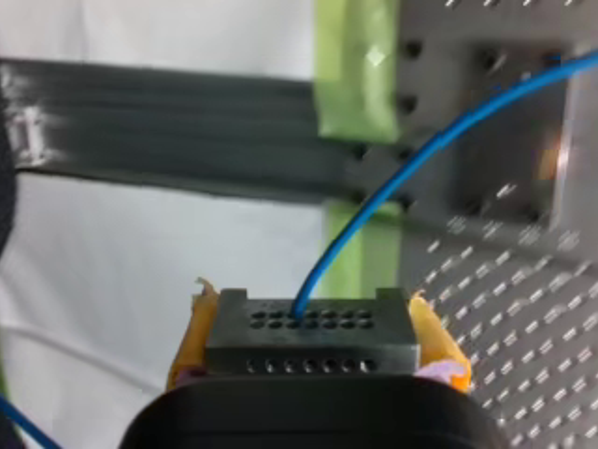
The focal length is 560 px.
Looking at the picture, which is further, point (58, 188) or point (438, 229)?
point (58, 188)

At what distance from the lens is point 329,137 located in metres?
0.36

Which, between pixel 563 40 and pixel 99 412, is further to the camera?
pixel 99 412

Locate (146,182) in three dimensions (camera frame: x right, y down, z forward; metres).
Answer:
(-0.117, -0.032, 0.435)

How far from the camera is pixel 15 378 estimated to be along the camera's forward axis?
0.59 metres

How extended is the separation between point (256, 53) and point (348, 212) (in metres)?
0.12

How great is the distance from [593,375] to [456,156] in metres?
0.15

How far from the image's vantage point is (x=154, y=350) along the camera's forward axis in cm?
48.4

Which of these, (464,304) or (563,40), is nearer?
(563,40)

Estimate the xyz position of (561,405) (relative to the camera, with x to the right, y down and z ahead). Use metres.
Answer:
(0.155, 0.107, 0.331)

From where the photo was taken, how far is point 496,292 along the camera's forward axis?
33.1cm

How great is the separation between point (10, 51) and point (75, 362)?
28.3cm

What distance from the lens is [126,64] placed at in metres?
0.41

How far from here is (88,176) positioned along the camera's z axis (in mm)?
463

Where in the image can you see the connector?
[311,348]

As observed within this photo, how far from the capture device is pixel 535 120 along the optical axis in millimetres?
296

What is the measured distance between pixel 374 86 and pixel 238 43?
9.6 cm

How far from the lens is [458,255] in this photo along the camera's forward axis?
336mm
